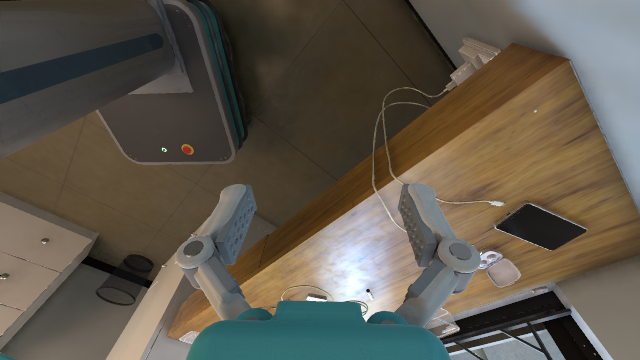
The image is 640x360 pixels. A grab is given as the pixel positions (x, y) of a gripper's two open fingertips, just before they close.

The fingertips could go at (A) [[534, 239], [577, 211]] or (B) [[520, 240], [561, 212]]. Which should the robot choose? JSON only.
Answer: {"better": "B", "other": "finger_hits_object"}

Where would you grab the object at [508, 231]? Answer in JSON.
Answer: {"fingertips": [[521, 240], [563, 213]]}

